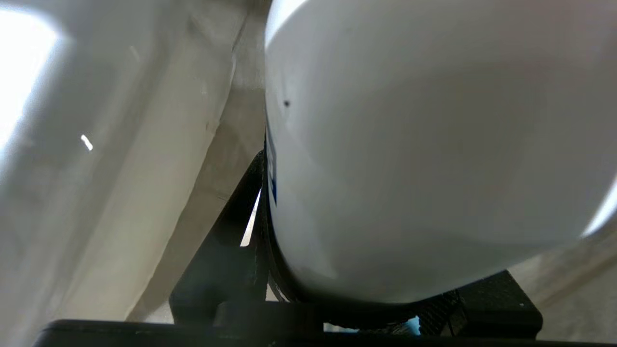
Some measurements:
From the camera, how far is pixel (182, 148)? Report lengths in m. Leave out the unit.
0.481
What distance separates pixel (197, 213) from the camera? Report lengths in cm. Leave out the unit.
49.8
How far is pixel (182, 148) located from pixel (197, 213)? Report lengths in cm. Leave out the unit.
10.7
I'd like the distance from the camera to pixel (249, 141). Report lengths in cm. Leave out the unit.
53.2
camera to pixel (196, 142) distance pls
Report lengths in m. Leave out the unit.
0.499
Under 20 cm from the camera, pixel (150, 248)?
No.
